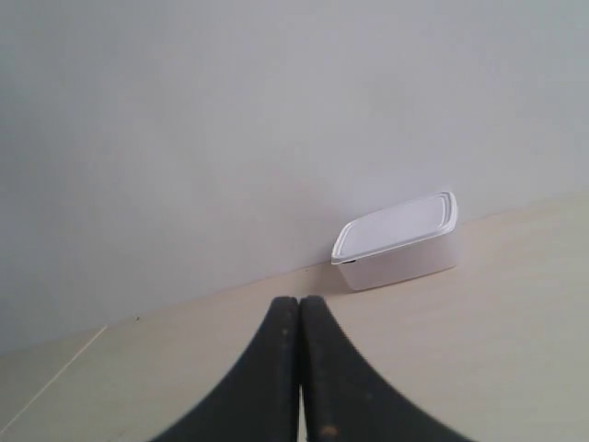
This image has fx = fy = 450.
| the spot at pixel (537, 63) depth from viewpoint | 0.555 m |
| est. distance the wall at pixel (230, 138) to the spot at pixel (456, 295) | 0.409 m |
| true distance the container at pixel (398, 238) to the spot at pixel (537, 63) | 0.272 m |
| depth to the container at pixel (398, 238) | 0.611 m |
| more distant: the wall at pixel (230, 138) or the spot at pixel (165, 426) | The wall at pixel (230, 138) |
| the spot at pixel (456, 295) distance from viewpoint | 0.545 m |
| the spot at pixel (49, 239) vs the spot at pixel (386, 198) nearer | The spot at pixel (386, 198) |
